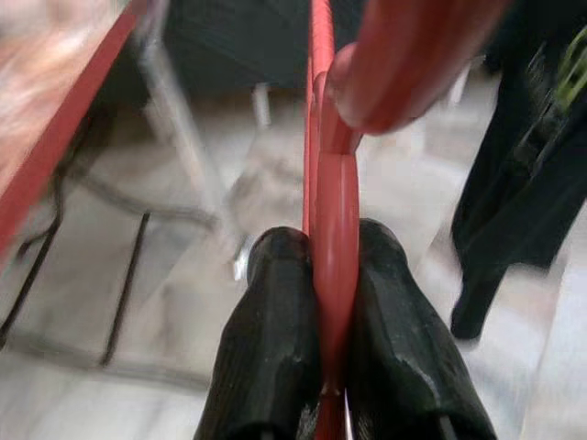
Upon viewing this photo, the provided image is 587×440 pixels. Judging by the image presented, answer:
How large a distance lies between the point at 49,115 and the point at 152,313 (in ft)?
2.642

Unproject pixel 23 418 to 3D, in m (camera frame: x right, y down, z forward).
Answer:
(-0.595, 0.429, 0.821)

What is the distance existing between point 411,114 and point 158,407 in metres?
0.906

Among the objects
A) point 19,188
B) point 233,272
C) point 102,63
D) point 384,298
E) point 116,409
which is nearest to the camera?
point 384,298

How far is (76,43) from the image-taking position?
29.9 centimetres

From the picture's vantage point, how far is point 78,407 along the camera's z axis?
0.822m

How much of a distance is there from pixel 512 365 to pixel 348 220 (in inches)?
36.14

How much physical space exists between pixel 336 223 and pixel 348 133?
0.017 meters

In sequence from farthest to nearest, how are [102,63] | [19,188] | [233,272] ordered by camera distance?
[233,272] > [102,63] > [19,188]

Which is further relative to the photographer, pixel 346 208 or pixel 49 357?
pixel 49 357

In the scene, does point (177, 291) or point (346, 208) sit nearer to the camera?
point (346, 208)

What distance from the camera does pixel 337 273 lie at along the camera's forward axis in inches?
2.75

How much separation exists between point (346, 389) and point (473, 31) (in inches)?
2.46

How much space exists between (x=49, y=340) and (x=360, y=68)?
1109 mm

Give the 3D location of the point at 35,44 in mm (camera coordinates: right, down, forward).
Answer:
(-213, -145, 305)

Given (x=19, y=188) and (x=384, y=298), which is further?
(x=19, y=188)

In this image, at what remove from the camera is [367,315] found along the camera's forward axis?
0.063 metres

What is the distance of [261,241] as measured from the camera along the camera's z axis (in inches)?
3.37

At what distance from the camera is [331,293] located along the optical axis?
0.069 metres

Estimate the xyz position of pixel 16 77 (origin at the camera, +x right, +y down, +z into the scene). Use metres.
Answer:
(-0.201, -0.103, 0.268)

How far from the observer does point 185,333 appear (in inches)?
35.60

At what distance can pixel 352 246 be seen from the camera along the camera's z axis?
0.071m

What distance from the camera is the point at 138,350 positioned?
0.886m
